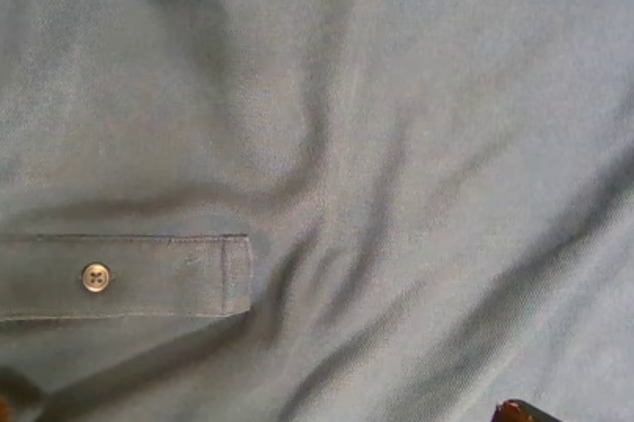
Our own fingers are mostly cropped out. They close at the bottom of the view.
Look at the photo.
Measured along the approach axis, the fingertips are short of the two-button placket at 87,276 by 0.12 m.
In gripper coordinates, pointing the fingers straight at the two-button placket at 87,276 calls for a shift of 0.07 m to the left and 0.04 m down.
